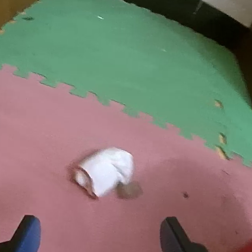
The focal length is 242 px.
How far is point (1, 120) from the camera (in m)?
0.349
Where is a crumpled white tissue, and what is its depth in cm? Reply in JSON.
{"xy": [104, 171], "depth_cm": 31.5}
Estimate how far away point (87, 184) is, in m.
0.319
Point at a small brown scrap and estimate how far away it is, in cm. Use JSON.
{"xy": [129, 190], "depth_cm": 33.3}
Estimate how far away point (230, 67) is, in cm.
66.2
